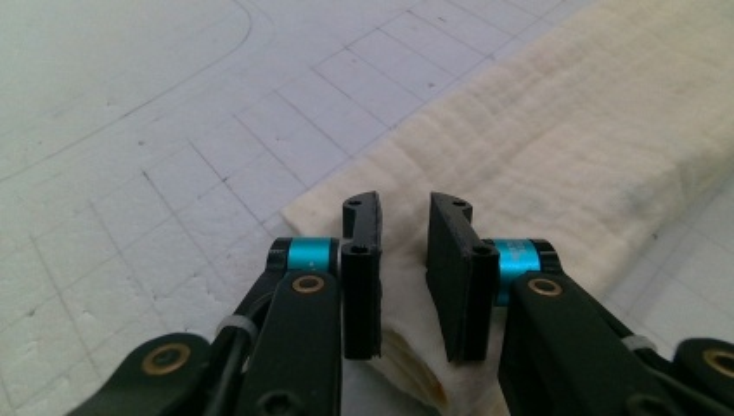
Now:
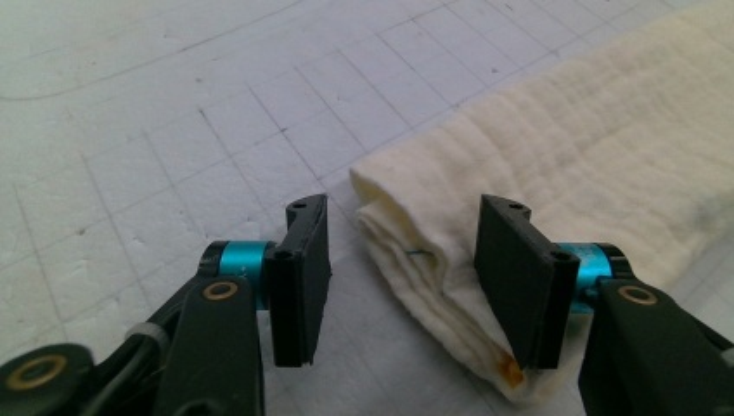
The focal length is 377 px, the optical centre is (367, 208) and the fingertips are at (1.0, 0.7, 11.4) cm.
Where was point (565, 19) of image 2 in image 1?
[498, 22]
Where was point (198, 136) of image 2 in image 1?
[142, 198]
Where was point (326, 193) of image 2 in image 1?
[269, 235]
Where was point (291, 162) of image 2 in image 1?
[234, 210]
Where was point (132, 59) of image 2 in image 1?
[77, 133]
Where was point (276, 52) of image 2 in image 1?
[214, 103]
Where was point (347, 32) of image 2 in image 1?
[282, 71]
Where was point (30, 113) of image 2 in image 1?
out of view
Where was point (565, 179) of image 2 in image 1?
[494, 190]
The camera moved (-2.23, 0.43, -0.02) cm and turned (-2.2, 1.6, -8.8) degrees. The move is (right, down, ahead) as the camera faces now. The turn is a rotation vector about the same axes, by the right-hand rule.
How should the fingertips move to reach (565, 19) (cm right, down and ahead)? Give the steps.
Match in image 1: (498, 22)
Lens distortion: small
With the camera's turn undone = (498, 22) rotated by (2.2, -1.6, 8.8) degrees = (517, 28)
Shift in x = 517 - 565 = -48 px
Pixels from centre = 517 - 367 = 150 px
Depth = (focal length × move right - pixels from centre × move ahead) / shift = (377 × (-2.23) - 150 × (-0.02)) / (-48) = (-840.71 - (-3)) / (-48) = -837.71 / (-48) = 17.5 cm
Right of the camera = (x - centre x) × depth / focal length = (565 - 367) × 17.5 / 377 = 9.2 cm
Down from the camera = (y - centre y) × depth / focal length = (19 - 208) × 17.5 / 377 = -8.8 cm
Offset = (right, down, depth) - fingertips = (9.2, -8.8, 17.5) - (1.0, 0.7, 11.4) = (8.2, -9.5, 6.1) cm
Between the fingers? no
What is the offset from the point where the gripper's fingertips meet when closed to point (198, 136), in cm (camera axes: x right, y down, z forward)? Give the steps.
Match in image 1: (142, 198)
Lens distortion: small
With the camera's turn undone = (142, 198) rotated by (2.2, -1.6, 8.8) degrees = (132, 147)
Shift in x = 132 - 198 = -66 px
Pixels from centre = 132 - 367 = -235 px
Depth = (focal length × move right - pixels from centre × move ahead) / shift = (377 × (-2.23) - (-235) × (-0.02)) / (-66) = (-840.71 - 4.7) / (-66) = -845.41 / (-66) = 12.8 cm
Right of the camera = (x - centre x) × depth / focal length = (198 - 367) × 12.8 / 377 = -5.7 cm
Down from the camera = (y - centre y) × depth / focal length = (136 - 208) × 12.8 / 377 = -2.4 cm
Offset = (right, down, depth) - fingertips = (-5.7, -2.4, 12.8) - (1.0, 0.7, 11.4) = (-6.7, -3.1, 1.4) cm
Between the fingers? no
